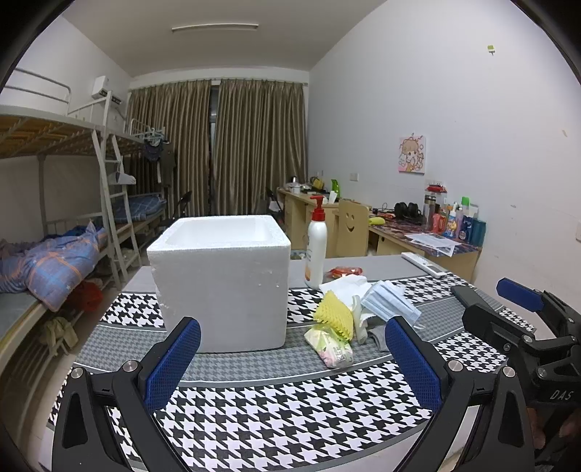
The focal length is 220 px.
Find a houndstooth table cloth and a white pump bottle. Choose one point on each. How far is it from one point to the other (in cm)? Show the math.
Houndstooth table cloth: at (290, 417), depth ≈ 19.9 cm
White pump bottle: at (316, 247), depth ≈ 45.7 cm
Difference across the image ≈ 20.0 cm
Depth difference = 45.7 - 19.9 = 25.8 cm
Distance = sqrt(difference across the image^2 + depth difference^2) = sqrt(20.0^2 + 25.8^2) = 32.6 cm
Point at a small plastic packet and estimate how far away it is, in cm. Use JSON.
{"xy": [328, 348], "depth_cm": 28.4}
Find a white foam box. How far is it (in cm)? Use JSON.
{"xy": [221, 279], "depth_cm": 24.7}
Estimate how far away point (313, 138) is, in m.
3.433
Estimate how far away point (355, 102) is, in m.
2.083
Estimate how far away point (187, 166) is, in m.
3.320
